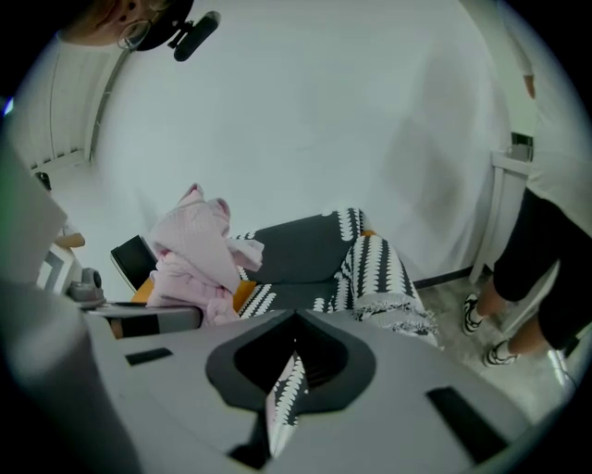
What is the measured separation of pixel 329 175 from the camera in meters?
0.530

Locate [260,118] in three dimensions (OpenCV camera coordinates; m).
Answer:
(-0.151, -0.480, 0.458)

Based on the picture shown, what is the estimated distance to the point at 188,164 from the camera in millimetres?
600

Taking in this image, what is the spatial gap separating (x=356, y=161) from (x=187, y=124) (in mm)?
848

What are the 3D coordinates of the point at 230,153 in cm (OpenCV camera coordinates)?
(-30.6, -38.5, 54.9)

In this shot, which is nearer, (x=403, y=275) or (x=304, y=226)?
(x=403, y=275)

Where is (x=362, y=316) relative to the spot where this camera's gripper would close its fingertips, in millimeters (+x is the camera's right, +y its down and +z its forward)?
(162, 137, 186)

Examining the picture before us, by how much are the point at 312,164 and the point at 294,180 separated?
101 millimetres

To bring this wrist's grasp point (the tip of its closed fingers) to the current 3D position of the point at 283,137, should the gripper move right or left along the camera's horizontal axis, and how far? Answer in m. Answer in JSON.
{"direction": "left", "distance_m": 0.049}

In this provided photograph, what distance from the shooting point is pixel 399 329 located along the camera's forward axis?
0.665 feet

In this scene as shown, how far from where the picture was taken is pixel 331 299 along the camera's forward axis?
1.711 feet

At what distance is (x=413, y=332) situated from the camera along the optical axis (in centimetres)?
18.4

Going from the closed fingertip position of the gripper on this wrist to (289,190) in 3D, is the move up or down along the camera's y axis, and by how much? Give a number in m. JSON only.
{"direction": "up", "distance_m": 0.257}

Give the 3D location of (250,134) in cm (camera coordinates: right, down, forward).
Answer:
(-20.0, -43.3, 49.7)

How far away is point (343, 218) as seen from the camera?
0.552 metres

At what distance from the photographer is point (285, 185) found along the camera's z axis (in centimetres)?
58.5

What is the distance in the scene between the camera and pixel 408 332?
0.189 meters

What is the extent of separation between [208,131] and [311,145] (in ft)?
1.634

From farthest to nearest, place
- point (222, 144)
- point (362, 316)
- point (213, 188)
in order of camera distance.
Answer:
point (213, 188)
point (222, 144)
point (362, 316)

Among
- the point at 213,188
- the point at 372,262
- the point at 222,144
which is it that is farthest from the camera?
the point at 213,188

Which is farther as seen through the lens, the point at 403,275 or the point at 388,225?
the point at 388,225

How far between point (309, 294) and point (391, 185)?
0.593 metres

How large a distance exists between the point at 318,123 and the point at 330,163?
16.1cm

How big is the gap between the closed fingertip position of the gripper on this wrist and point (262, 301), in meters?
0.619

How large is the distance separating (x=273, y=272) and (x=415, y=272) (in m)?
0.841

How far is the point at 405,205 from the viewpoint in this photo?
52.2 centimetres

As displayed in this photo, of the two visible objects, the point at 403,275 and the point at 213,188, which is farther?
the point at 213,188
